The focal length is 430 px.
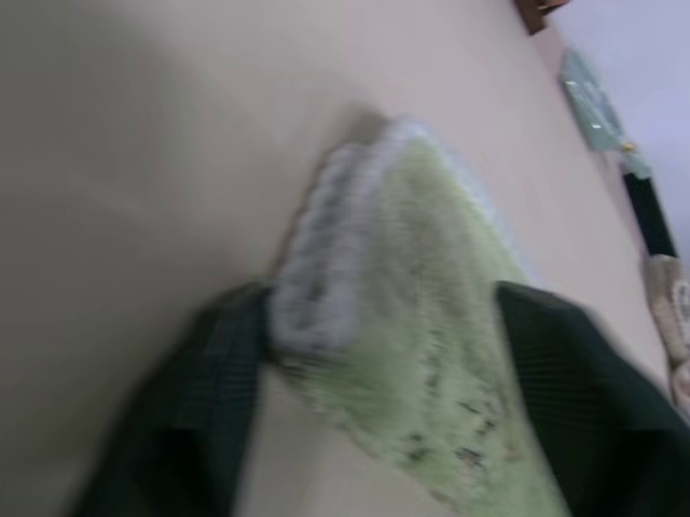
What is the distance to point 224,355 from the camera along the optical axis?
0.07m

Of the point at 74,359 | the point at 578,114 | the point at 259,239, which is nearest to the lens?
the point at 74,359

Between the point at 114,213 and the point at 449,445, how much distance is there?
10.0cm

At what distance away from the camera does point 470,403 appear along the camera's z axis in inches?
5.10

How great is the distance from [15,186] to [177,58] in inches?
1.80

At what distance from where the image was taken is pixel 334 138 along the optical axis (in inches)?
5.00

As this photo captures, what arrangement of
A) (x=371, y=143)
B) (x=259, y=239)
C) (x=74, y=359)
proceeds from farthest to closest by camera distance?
1. (x=371, y=143)
2. (x=259, y=239)
3. (x=74, y=359)

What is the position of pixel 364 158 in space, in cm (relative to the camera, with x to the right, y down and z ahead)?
(0.6, -3.1, 12.9)

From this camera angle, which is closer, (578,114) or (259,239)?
(259,239)

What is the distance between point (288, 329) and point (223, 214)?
29 mm

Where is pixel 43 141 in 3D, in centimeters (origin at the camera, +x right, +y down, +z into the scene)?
(-5.2, -2.1, 7.3)

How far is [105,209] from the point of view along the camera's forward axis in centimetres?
7.8

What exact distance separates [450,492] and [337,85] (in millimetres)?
126

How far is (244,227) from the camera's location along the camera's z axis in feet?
0.31

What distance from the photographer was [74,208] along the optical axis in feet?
0.24

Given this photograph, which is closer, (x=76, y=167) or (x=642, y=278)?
(x=76, y=167)

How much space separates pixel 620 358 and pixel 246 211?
79 millimetres

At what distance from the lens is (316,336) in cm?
9.1

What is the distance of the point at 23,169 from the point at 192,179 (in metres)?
0.03

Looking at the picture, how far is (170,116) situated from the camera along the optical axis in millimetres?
90

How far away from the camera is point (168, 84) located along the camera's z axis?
0.09 metres

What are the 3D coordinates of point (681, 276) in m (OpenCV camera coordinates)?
(0.429, 0.020, 0.533)
